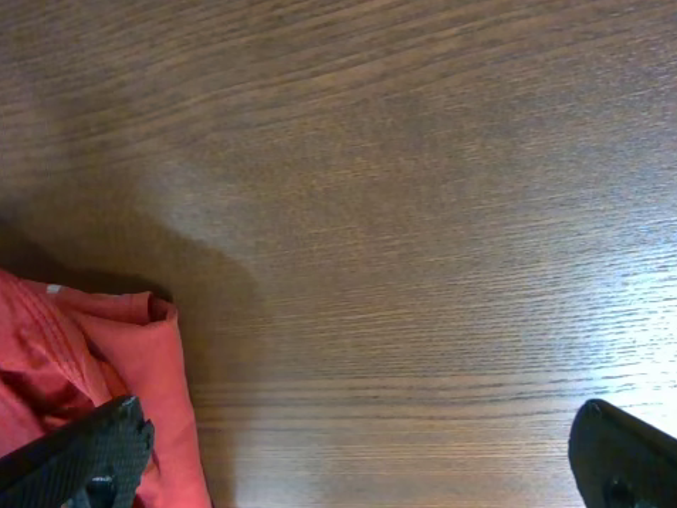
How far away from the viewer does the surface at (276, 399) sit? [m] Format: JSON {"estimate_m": 0.265}
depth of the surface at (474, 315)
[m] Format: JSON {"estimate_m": 0.215}
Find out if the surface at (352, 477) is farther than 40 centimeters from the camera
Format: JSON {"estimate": false}
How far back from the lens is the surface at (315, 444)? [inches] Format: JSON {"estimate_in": 10.7}
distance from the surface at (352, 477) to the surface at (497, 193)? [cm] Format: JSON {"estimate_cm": 19.2}
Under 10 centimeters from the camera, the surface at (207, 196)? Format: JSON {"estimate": false}
